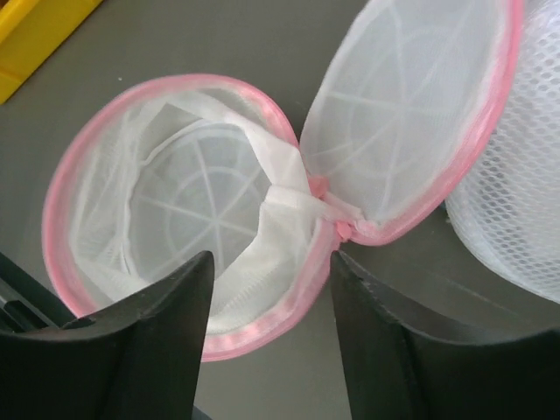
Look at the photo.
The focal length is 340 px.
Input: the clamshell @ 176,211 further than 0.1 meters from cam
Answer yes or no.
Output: yes
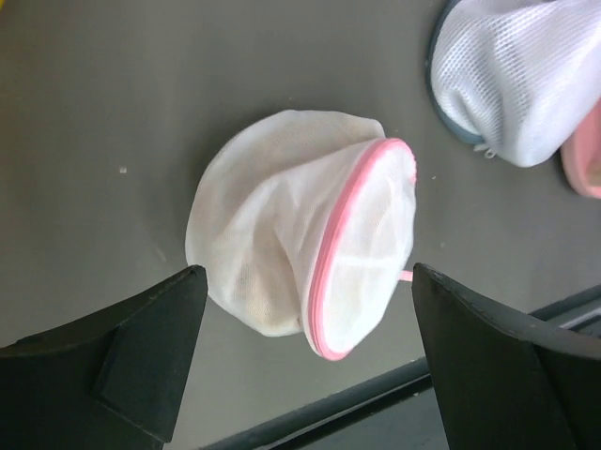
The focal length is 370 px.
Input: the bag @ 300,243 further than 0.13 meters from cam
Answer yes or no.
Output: yes
